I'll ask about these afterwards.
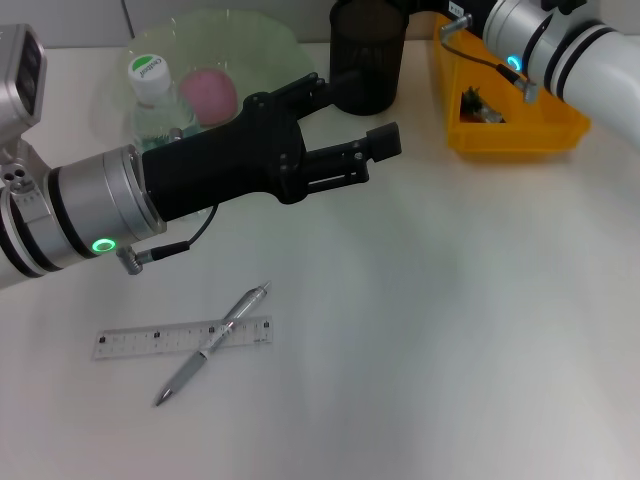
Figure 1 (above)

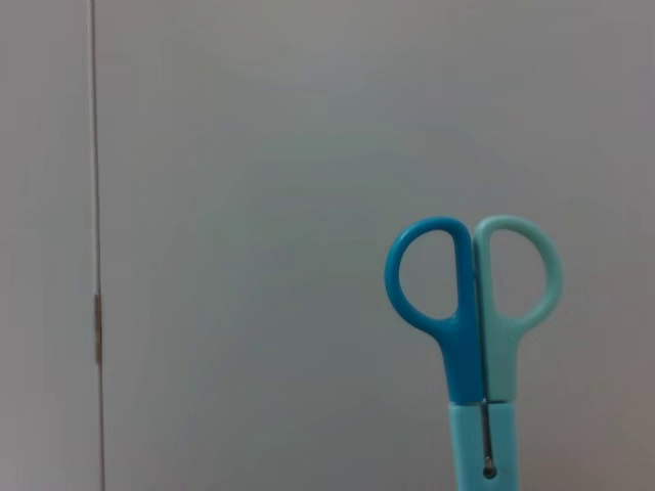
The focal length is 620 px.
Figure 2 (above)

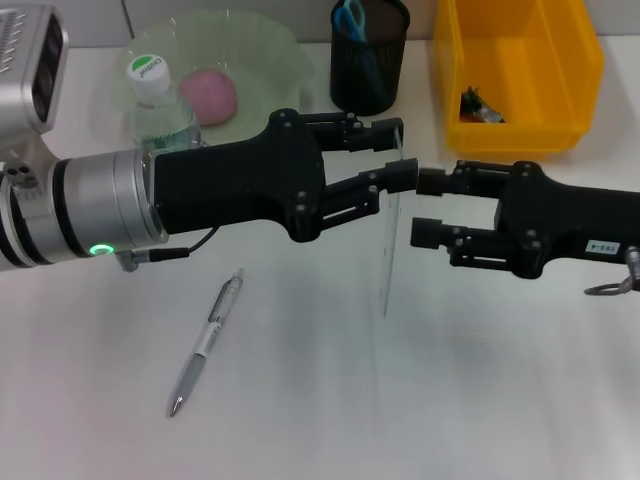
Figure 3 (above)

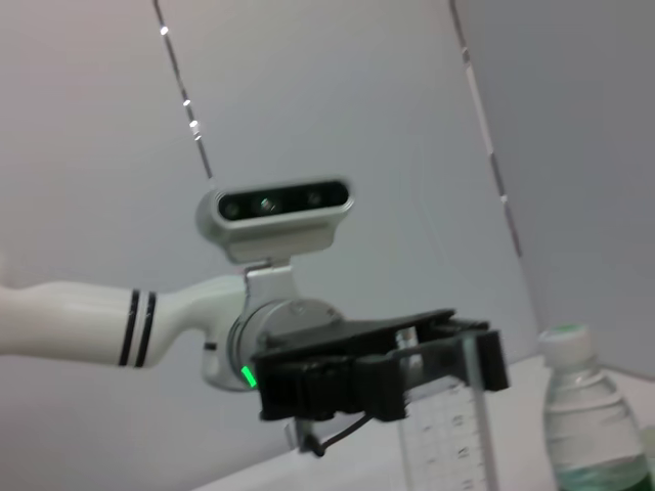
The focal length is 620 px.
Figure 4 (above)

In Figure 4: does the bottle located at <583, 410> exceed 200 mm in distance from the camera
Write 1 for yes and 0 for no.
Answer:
1
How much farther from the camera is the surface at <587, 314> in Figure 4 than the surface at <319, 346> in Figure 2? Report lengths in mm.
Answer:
490 mm
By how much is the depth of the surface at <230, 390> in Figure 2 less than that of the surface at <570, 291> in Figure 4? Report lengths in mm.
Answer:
476 mm
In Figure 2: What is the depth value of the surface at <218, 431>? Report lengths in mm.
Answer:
Approximately 370 mm
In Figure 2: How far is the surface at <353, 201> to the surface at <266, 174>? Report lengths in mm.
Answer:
Approximately 55 mm
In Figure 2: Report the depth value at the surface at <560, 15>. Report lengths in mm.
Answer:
Approximately 253 mm
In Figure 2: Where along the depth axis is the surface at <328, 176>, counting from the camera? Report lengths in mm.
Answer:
Approximately 315 mm
